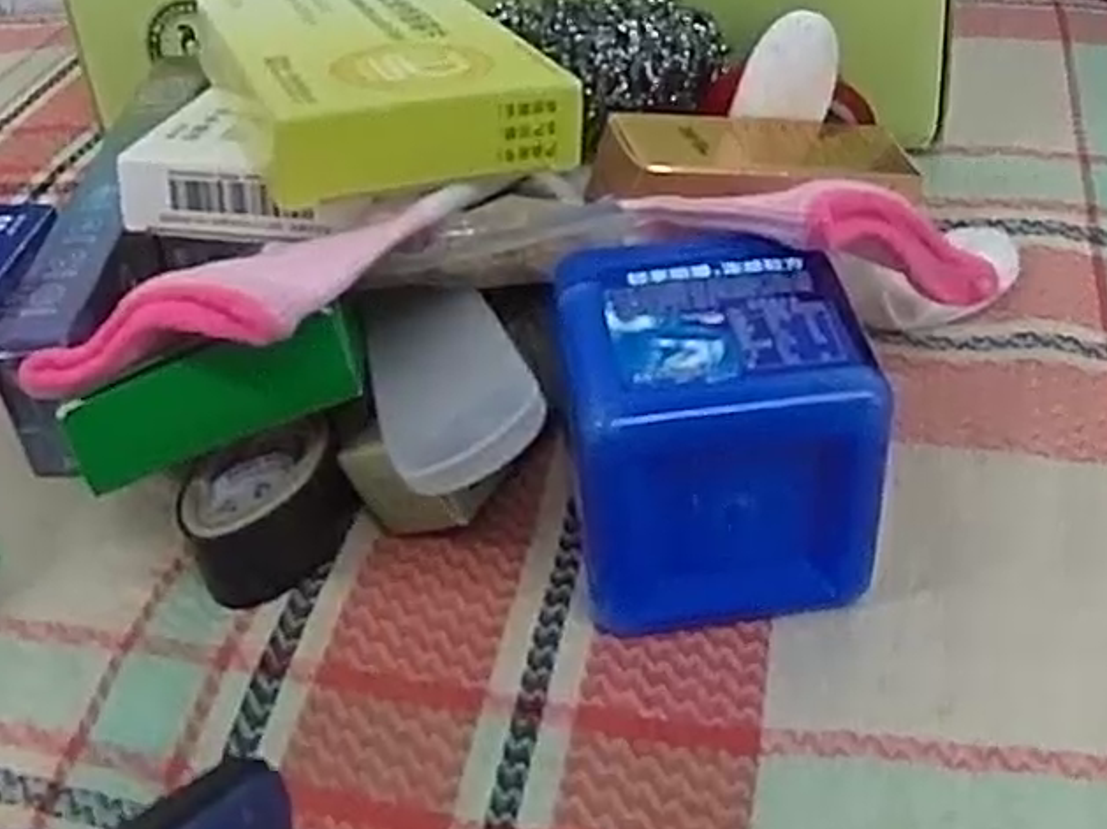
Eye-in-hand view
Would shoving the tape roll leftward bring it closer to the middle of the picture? No.
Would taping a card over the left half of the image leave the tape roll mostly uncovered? No.
